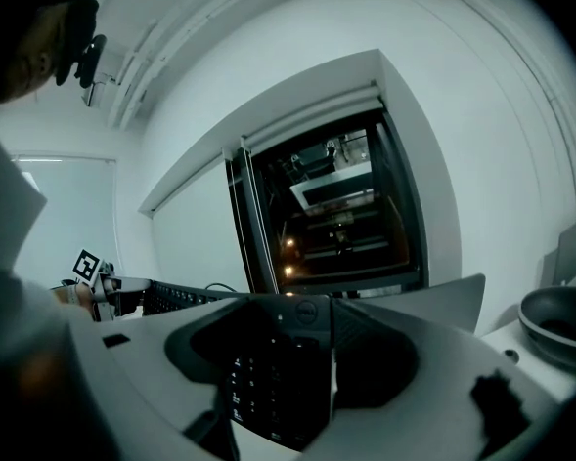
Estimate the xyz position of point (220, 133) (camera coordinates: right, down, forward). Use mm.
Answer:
(-340, -485, 617)

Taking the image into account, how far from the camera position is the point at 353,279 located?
0.671 m

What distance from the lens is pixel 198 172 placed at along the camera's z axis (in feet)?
2.814

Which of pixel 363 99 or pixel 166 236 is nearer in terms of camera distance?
pixel 363 99

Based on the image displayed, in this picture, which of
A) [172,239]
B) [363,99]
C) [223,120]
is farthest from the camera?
[172,239]

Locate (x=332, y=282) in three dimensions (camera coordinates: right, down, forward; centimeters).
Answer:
(22.7, 26.6, 70.9)

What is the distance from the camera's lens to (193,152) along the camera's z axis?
693 mm

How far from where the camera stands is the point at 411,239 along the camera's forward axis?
52.6 centimetres

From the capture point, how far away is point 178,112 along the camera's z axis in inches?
28.63

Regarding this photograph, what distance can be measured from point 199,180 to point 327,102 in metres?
0.867

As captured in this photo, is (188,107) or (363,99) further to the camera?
(188,107)

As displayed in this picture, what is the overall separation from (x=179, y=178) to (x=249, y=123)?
0.678m

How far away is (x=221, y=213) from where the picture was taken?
2.581 ft

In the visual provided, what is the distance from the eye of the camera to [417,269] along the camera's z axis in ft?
1.677

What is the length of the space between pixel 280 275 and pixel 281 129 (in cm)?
78.5

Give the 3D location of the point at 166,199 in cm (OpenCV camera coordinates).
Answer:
(-107.9, -26.5, 108.1)

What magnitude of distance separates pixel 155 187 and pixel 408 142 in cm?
153.8

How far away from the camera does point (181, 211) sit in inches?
38.26

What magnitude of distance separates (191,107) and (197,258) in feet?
3.265

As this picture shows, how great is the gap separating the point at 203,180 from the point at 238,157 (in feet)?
0.875

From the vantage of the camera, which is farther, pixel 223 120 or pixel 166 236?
pixel 166 236

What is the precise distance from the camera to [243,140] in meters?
0.693

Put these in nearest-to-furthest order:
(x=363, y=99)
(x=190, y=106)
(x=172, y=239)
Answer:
(x=363, y=99) < (x=190, y=106) < (x=172, y=239)
